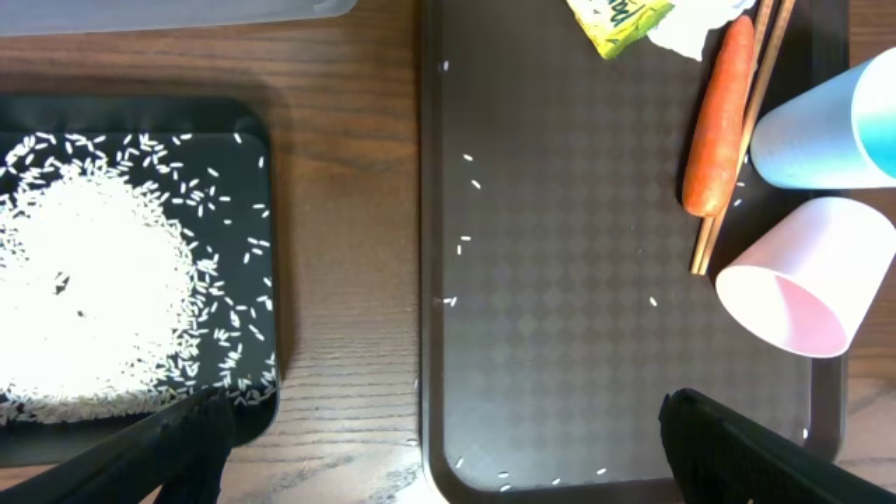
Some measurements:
Where's the carrot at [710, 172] relative to the claw, left or right? Answer: right
Looking at the image, how far left or right of the fingertips is the cup at [786, 273] in inches? Leave out the unit. Use signs: + is left. Answer: -7
